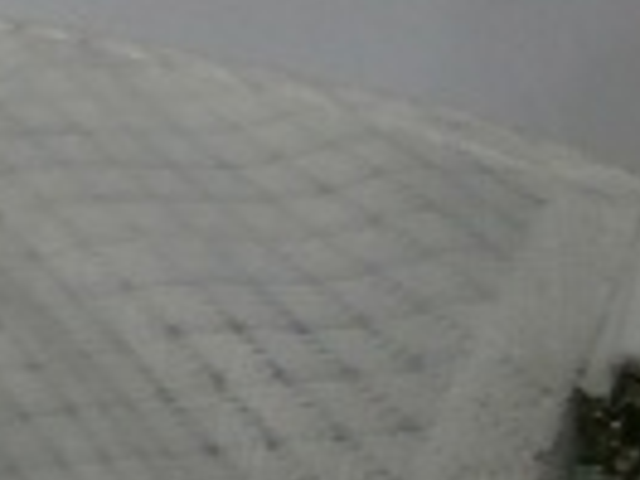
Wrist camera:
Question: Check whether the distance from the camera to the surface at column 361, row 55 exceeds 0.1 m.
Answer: yes

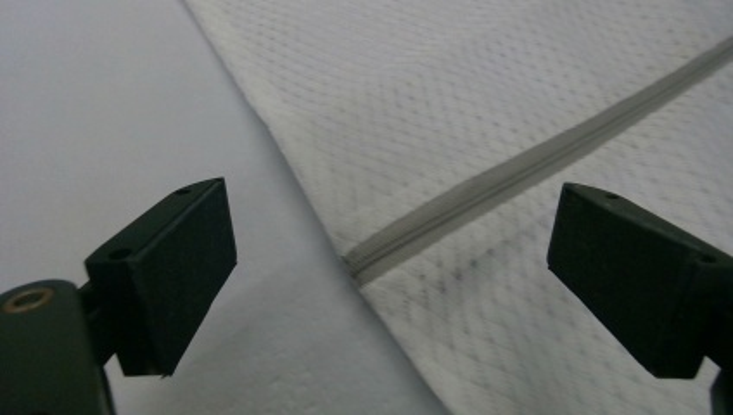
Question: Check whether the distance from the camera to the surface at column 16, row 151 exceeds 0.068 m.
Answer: yes

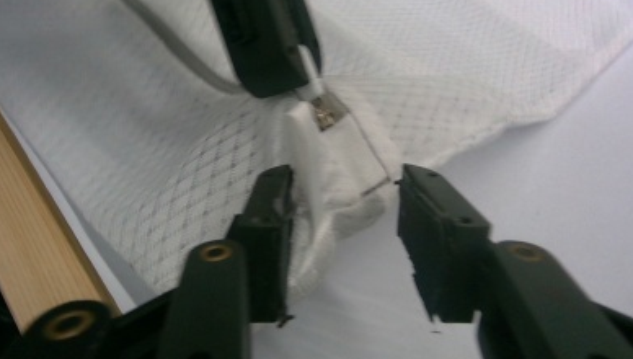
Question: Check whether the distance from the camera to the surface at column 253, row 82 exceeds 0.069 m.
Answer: yes

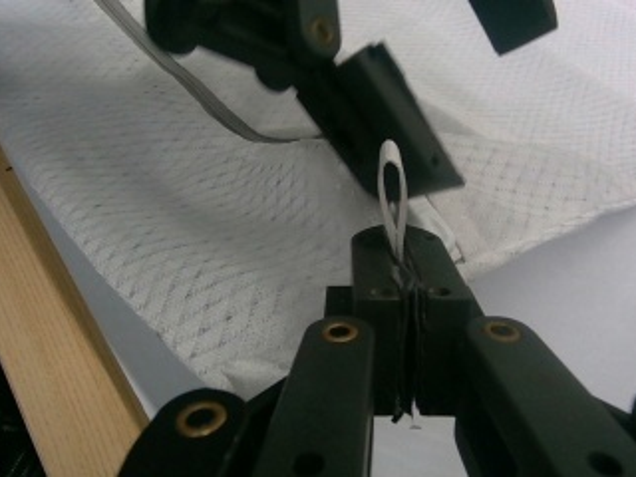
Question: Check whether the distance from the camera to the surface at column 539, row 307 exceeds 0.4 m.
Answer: no

